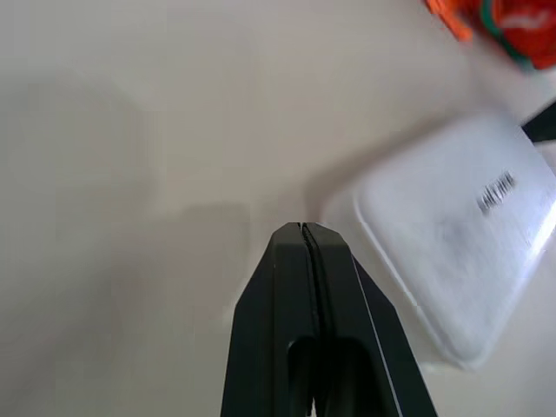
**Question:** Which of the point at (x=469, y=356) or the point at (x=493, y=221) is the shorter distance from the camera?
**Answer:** the point at (x=469, y=356)

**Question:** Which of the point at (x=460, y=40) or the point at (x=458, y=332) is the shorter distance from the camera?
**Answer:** the point at (x=458, y=332)

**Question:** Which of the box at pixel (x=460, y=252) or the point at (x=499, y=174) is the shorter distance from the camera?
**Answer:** the box at pixel (x=460, y=252)

